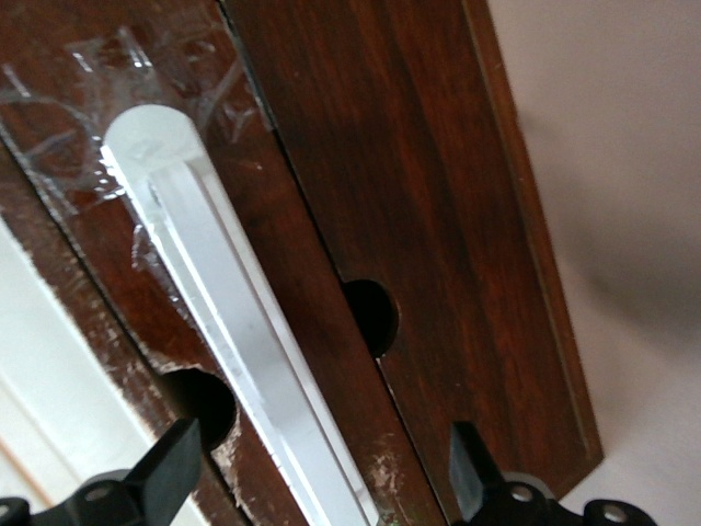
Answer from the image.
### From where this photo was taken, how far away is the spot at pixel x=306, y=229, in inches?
7.3 in

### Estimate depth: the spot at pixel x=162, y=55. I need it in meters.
0.152 m

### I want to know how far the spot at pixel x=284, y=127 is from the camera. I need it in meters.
0.175 m

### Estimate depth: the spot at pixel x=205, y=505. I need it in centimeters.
18.7 cm

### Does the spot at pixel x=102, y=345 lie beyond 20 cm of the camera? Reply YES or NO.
NO

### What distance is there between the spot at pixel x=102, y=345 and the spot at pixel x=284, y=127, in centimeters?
11.1 cm

